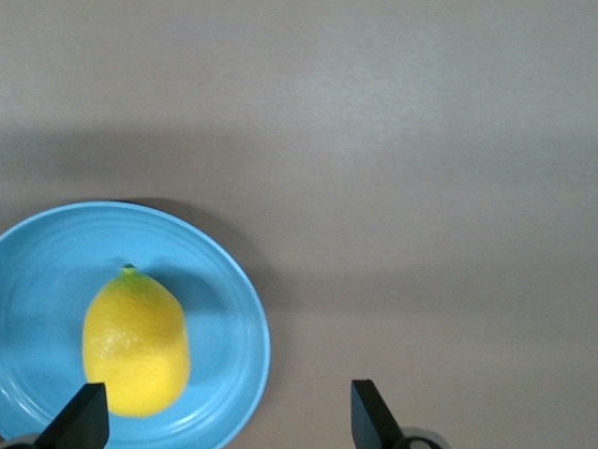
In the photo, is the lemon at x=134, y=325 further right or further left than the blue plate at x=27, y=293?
Right.
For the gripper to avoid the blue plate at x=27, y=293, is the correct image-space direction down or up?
Down.
